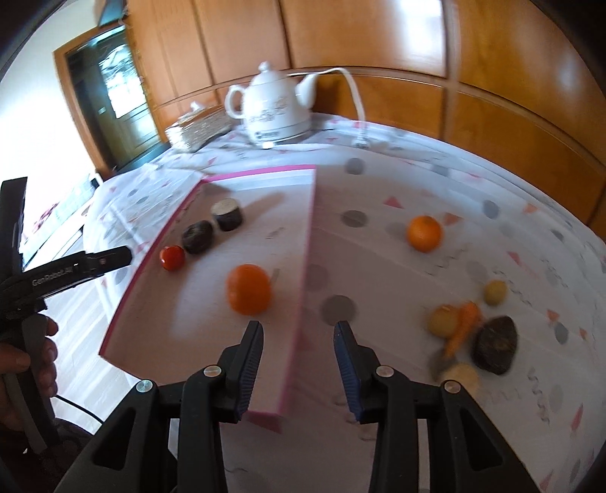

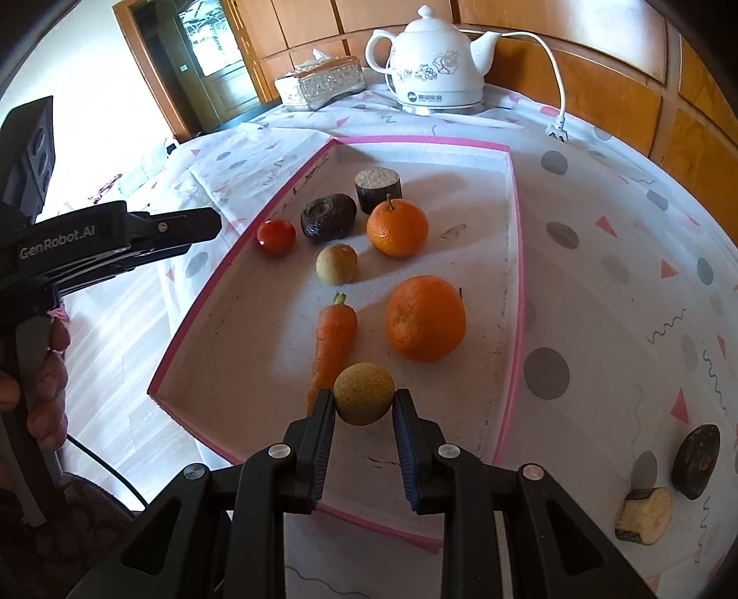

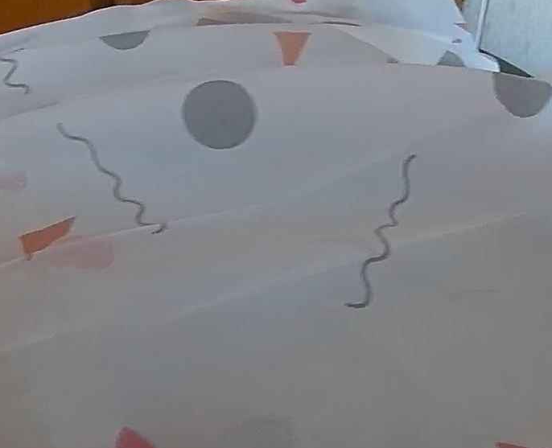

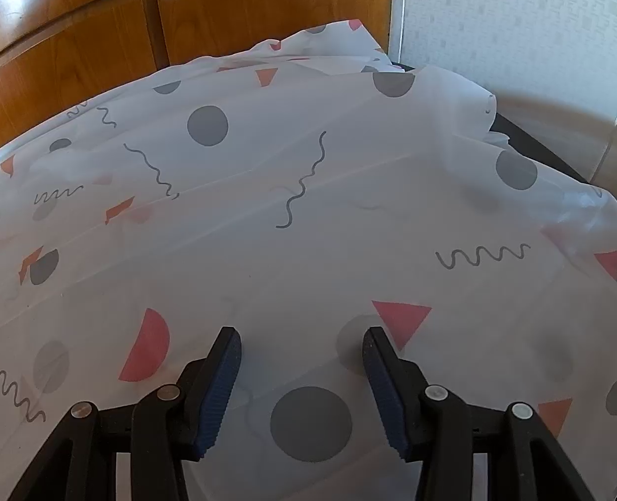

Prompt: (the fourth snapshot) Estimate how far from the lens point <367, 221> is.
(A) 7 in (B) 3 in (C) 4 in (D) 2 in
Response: (A) 7 in

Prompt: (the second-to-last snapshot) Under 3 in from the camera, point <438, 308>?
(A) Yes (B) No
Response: (B) No

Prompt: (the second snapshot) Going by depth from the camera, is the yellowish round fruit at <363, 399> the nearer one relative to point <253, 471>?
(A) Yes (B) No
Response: (B) No

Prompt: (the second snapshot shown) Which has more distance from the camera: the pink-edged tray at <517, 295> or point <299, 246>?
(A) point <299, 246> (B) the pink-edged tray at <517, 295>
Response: (A) point <299, 246>

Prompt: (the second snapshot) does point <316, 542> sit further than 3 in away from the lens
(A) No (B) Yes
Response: (B) Yes

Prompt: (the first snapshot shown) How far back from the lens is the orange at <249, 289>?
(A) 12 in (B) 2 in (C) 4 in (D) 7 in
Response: (D) 7 in

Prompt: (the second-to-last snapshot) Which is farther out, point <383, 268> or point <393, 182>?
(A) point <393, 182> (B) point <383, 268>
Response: (A) point <393, 182>

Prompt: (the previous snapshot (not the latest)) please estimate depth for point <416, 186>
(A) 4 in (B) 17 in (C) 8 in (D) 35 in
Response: (C) 8 in

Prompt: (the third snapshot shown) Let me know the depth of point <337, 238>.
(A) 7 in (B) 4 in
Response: (A) 7 in

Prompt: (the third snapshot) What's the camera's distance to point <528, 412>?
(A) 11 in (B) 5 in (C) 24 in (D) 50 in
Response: (B) 5 in

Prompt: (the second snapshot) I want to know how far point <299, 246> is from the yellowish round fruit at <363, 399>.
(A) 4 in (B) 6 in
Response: (B) 6 in

